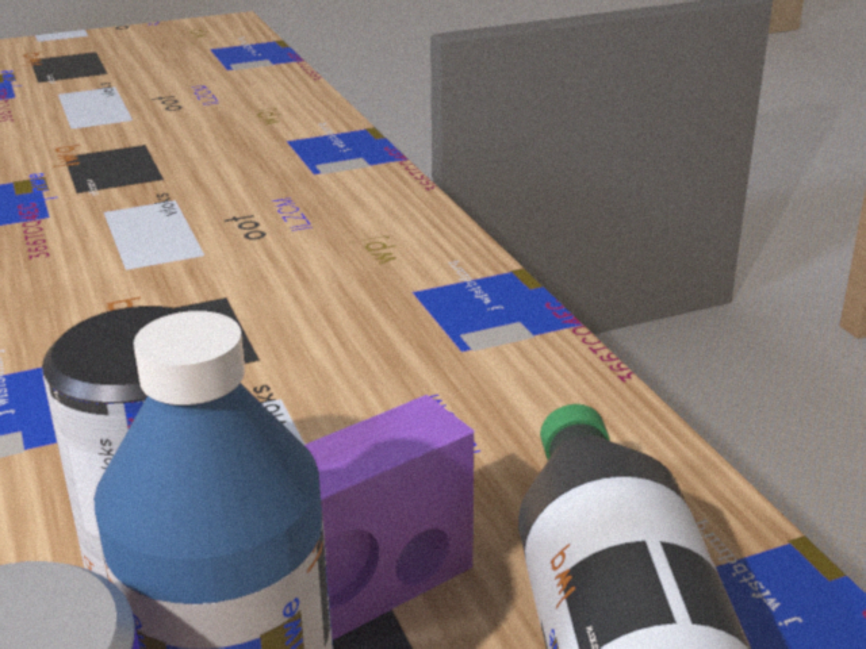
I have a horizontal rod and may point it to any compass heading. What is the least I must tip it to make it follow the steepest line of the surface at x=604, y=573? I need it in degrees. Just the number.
26
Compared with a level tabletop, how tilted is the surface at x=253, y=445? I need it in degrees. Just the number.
58
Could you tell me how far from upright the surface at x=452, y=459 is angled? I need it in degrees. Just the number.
0
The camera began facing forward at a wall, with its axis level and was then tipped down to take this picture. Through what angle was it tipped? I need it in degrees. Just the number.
30
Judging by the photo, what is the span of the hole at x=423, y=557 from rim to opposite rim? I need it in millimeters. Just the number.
27
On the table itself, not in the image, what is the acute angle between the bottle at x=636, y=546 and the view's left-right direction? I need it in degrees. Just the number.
85
